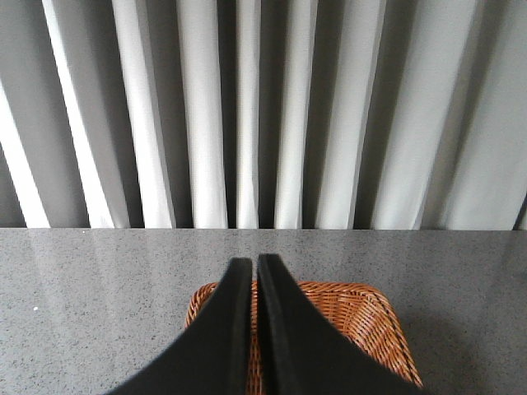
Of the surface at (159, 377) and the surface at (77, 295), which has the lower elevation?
The surface at (77, 295) is lower.
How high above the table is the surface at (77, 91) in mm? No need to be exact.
It's 256 mm up.
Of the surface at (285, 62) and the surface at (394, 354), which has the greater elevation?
The surface at (285, 62) is higher.
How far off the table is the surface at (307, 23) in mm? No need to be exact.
Its height is 352 mm.
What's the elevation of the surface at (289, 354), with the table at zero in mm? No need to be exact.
Its height is 372 mm.
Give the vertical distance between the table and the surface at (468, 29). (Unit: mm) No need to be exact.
Its height is 345 mm.
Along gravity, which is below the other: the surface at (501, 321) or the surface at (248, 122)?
It's the surface at (501, 321).
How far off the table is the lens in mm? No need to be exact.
The camera is at 430 mm.
